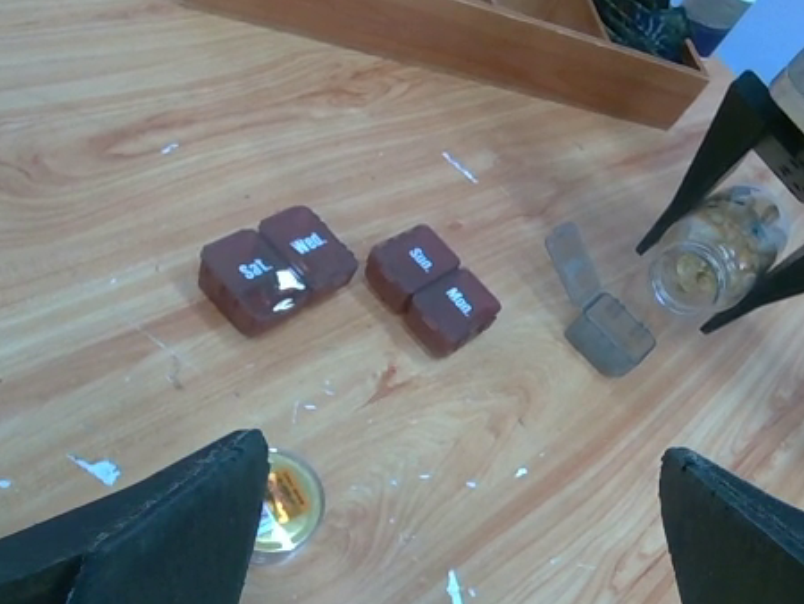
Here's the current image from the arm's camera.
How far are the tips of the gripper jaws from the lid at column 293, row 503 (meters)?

Around 0.117 m, I'd say.

